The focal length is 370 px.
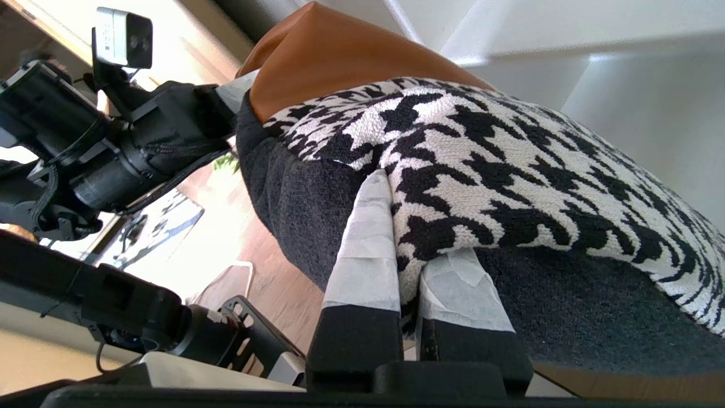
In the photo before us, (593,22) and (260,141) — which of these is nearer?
(260,141)

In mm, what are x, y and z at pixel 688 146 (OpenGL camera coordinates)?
(654, 120, -737)

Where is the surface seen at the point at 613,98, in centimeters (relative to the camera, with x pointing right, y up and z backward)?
(60.8, 26.3, -89.5)

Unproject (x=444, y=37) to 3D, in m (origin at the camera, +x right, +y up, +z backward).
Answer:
(0.146, 0.310, -0.674)

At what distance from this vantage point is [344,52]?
0.250 metres

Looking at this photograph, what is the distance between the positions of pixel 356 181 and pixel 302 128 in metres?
0.074

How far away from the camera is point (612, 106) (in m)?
0.885

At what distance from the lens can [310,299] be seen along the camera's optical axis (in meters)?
1.480

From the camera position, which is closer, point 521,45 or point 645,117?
point 521,45

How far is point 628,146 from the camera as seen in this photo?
813mm

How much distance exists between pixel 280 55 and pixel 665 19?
1.458 feet

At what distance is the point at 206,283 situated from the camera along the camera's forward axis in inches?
81.27

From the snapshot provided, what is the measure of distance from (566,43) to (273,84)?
43.6 cm

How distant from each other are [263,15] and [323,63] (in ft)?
1.625

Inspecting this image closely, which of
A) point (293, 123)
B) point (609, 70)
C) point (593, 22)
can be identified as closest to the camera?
point (293, 123)

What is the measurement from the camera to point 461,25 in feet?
2.216

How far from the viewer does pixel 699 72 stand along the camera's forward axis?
2.612 ft

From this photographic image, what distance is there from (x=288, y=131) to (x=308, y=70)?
0.059 m

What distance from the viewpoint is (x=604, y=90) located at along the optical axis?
0.921m

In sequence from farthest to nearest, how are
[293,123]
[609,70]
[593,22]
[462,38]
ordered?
[609,70] → [462,38] → [593,22] → [293,123]

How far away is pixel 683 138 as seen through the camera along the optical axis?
0.750m

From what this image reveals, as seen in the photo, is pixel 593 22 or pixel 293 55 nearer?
pixel 293 55

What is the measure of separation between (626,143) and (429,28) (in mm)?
532
